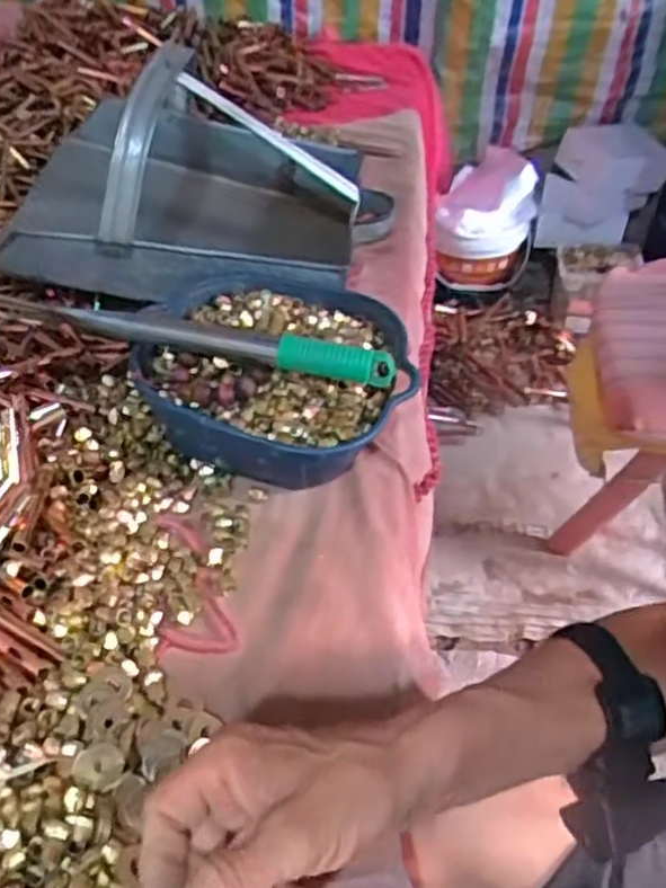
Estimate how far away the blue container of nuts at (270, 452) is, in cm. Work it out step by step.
Endpoints: (133, 380), (421, 380)
Physical size ≈ 25.2 cm
Apparent size = 421 - 133 = 288 px
Focal length ≈ 770 px
Depth = focal length * physical size / apparent size = 770 * 25.2 / 288 = 67.4 cm
